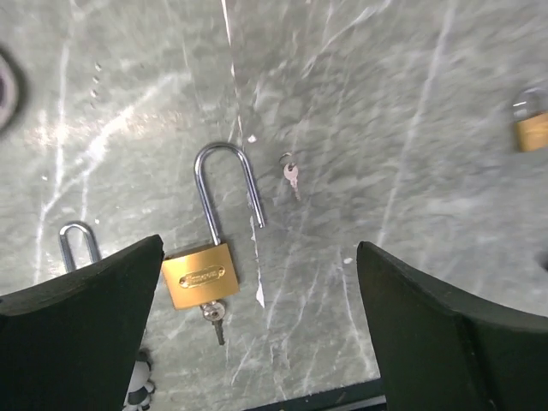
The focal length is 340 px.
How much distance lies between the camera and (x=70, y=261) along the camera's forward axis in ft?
0.89

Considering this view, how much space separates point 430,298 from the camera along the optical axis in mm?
85

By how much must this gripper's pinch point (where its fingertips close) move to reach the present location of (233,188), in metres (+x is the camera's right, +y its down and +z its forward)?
(-0.028, -0.034, 0.136)

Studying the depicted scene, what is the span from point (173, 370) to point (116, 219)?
147mm

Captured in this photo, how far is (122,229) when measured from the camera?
0.27 m

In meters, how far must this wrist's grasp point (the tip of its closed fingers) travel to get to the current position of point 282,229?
0.15

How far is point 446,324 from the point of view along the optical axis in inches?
2.87

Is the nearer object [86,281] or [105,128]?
[86,281]

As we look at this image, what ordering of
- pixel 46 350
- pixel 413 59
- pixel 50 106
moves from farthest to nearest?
pixel 413 59 > pixel 50 106 > pixel 46 350

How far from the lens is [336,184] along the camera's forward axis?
301 millimetres

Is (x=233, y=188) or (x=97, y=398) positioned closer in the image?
(x=97, y=398)

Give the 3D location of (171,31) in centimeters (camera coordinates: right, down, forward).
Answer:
(-7.8, -13.6, 25.6)

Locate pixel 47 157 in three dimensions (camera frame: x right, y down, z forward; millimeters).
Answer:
(-173, -39, 255)

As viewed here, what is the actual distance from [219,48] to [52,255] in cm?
21.4

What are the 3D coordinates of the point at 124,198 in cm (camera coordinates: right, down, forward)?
(-12.0, -0.8, 27.1)

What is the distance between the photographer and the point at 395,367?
103mm

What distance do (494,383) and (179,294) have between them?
250mm

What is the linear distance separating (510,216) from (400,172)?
13.6 centimetres

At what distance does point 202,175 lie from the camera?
27.9cm

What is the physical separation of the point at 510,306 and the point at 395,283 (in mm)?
349

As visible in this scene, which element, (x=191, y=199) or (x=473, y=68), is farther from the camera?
(x=473, y=68)

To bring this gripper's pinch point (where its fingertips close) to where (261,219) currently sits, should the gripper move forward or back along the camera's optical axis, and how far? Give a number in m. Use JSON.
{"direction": "forward", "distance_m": 0.141}

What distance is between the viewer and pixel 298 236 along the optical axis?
0.30m

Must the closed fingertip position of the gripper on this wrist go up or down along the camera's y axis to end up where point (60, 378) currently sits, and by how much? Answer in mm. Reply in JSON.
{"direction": "down", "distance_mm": 23}

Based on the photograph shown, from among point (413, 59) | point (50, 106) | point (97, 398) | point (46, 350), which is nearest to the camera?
point (46, 350)

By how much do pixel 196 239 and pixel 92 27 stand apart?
7.06 inches

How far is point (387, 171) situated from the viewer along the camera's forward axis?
308 millimetres
